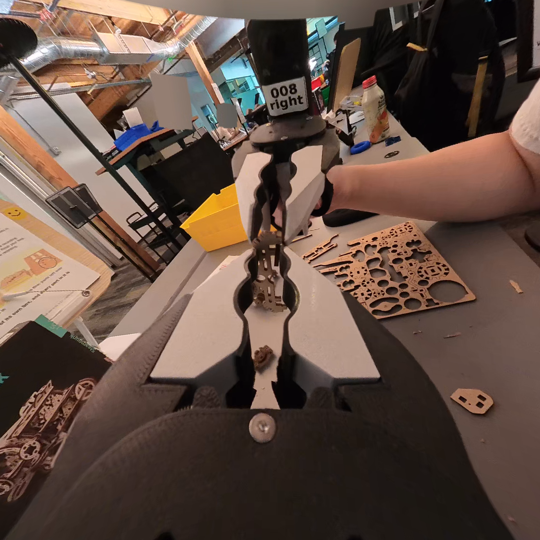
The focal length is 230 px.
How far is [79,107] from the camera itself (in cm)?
450.3

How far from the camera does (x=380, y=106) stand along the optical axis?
28.00 inches

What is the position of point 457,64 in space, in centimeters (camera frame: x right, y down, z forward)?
(77.2, -84.5, 93.3)

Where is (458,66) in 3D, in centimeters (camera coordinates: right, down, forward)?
(77.7, -83.9, 93.5)

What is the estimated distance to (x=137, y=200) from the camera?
186.8 centimetres

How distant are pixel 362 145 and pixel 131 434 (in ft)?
3.05

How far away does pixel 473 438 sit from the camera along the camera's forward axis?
15.7 cm

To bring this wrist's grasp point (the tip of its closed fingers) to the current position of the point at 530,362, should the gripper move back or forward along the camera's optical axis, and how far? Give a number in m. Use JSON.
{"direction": "forward", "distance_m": 0.019}

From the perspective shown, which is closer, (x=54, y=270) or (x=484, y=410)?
(x=484, y=410)

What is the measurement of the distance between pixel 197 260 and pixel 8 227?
1.190 feet

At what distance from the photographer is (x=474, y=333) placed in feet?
0.66

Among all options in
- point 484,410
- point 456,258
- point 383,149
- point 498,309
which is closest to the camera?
point 484,410

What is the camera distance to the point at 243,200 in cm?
16.4

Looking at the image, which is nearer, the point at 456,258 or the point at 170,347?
the point at 170,347

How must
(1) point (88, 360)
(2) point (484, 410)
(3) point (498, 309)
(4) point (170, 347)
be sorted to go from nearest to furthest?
(4) point (170, 347), (2) point (484, 410), (3) point (498, 309), (1) point (88, 360)

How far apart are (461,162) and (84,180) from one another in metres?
5.66

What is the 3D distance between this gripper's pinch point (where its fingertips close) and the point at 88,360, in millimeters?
336

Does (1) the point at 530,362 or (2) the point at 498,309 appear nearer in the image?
(1) the point at 530,362

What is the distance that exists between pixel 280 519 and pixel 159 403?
0.122 ft

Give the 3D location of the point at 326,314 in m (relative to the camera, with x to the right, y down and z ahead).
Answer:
(0.021, 0.017, 0.085)

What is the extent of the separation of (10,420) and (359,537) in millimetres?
380

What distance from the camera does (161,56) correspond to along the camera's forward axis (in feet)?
15.02

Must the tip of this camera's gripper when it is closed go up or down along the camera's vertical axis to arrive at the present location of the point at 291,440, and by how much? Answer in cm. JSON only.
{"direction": "down", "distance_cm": 5.1}

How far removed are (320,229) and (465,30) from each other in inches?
42.61

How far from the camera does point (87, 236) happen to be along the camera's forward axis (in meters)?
3.88

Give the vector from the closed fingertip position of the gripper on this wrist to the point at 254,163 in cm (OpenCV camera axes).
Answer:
(-1.3, -7.6, 3.9)

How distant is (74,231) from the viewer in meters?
3.69
